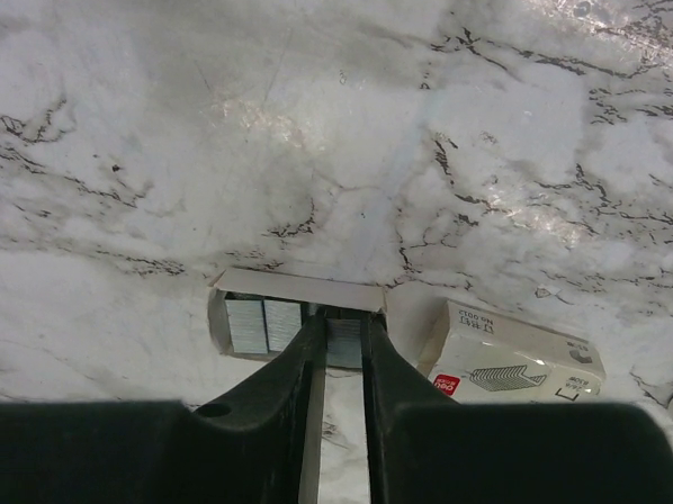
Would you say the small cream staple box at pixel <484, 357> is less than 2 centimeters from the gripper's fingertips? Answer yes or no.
No
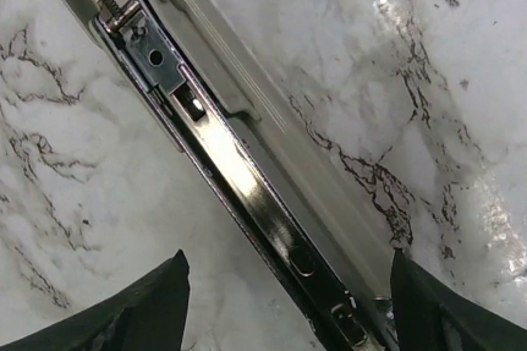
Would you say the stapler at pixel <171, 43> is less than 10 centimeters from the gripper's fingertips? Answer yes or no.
Yes
